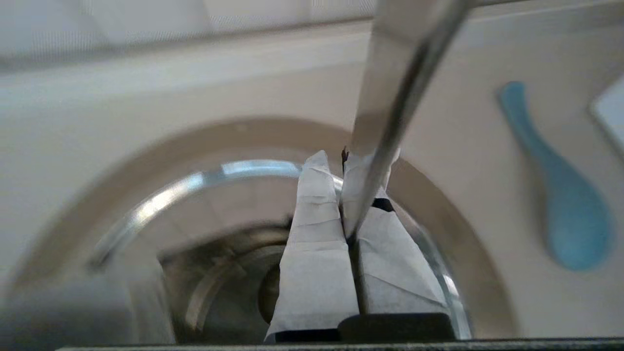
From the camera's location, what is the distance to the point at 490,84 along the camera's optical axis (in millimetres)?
272

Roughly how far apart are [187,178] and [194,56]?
103mm

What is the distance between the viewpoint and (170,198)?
0.221 meters

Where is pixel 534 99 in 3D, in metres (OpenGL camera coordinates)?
(0.188, 0.066, -0.265)

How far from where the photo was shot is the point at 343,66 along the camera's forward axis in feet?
0.917

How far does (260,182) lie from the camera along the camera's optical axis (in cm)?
23.2

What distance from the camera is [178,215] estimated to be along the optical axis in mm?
220

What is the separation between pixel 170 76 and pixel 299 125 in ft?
0.381

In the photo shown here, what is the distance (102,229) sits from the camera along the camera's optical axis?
0.211 meters

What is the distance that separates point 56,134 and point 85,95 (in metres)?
0.039

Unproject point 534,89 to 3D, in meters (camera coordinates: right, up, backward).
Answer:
(0.191, 0.075, -0.269)

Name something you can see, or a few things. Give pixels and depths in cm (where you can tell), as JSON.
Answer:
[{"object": "steel strip", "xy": [390, 107]}, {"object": "blue spoon", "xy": [565, 194], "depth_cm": 22.7}]

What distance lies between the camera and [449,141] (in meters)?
0.249

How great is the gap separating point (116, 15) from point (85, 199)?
0.137 meters

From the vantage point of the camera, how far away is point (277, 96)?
0.870 feet
